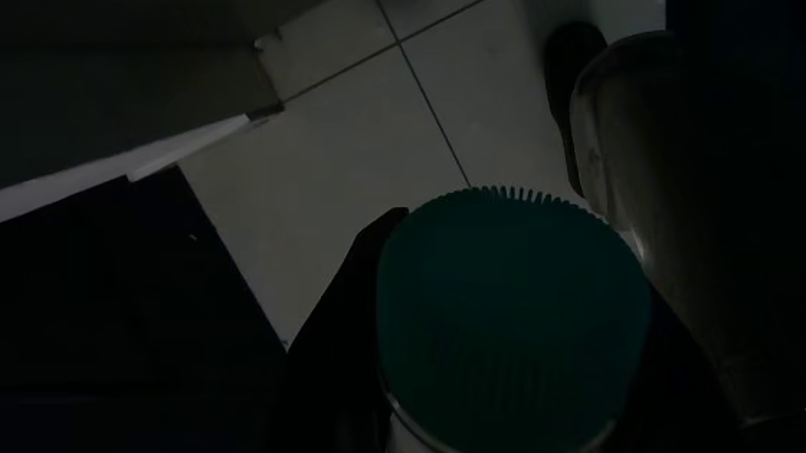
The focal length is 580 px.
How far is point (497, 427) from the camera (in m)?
0.061
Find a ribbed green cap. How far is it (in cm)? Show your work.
Position in the image: (514, 298)
Endpoints: (377, 318), (646, 334)
Size in pixels = sqrt((646 - 377)^2 + (334 - 318)^2) = 269 px
Physical size: about 3.2 cm
Distance from the camera = focal length * physical size / size in pixels = 580 * 3.2 / 269 = 6.9 cm
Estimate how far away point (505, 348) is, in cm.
6.5
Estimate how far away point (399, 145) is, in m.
0.642
